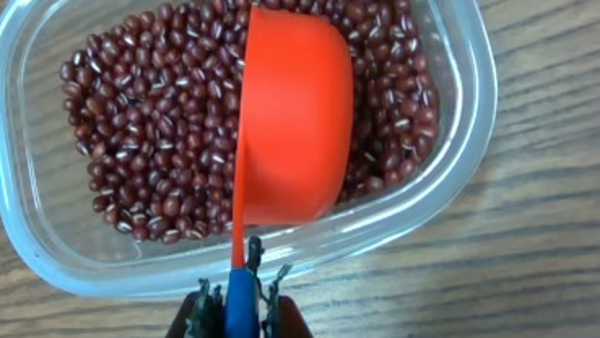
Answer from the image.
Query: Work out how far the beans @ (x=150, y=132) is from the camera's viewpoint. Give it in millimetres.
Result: Close to 203 mm.
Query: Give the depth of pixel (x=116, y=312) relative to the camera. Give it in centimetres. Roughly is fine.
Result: Approximately 24 cm.
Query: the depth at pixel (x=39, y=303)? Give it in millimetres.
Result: That's 250 mm.
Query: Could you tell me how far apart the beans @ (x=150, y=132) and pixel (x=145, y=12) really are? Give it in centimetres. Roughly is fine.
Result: ~5 cm
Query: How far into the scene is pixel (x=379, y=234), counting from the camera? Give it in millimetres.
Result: Pixel (x=379, y=234) sits about 146 mm away.
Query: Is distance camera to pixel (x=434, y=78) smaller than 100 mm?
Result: no
